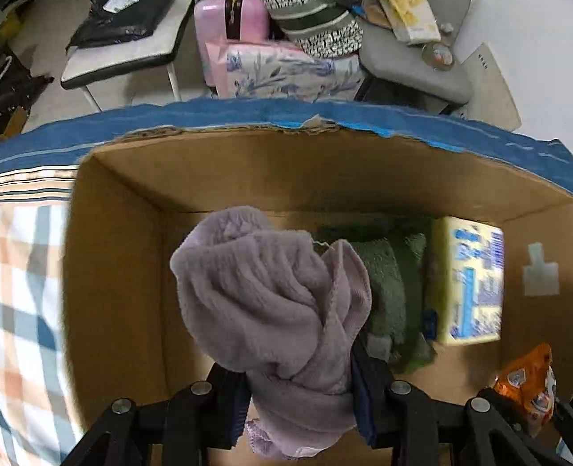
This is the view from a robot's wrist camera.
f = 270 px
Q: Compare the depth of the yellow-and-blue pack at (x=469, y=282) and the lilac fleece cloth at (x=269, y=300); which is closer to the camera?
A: the lilac fleece cloth
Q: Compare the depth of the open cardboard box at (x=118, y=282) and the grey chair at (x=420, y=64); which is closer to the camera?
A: the open cardboard box
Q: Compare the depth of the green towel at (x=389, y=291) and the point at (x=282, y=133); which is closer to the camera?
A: the point at (x=282, y=133)
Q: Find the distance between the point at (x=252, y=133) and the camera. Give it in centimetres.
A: about 10.2 cm
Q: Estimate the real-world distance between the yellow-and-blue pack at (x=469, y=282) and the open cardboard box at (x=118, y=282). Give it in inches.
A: about 8.6 in
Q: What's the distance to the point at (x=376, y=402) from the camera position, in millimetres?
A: about 66 mm
